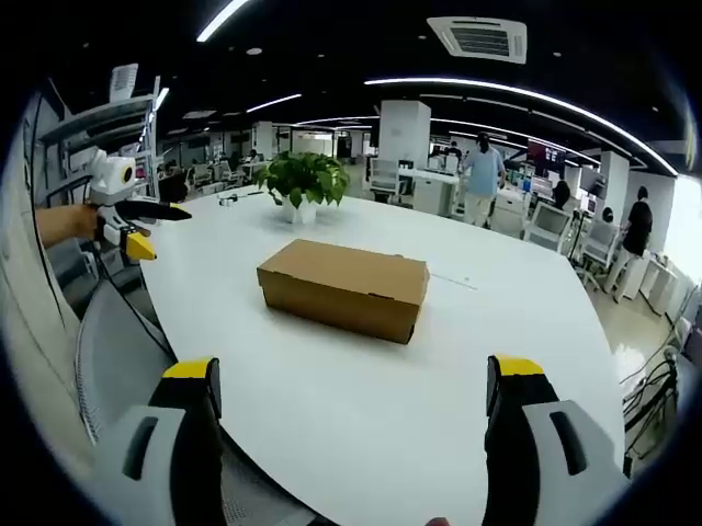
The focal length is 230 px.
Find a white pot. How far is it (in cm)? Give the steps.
Location: (303, 216)
Opposite edges: (283, 209), (316, 209)
Size in the image = 316 - 283 = 33 px
Physical size: about 13.6 cm
Depth = focal length * physical size / size in the image = 230 * 13.6 / 33 = 94.8 cm
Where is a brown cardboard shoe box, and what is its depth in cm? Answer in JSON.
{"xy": [359, 290], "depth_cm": 35.9}
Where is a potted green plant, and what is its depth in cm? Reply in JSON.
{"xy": [301, 181], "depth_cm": 79.7}
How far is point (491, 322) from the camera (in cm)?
41.6
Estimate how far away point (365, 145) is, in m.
5.618
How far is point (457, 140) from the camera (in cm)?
539.8
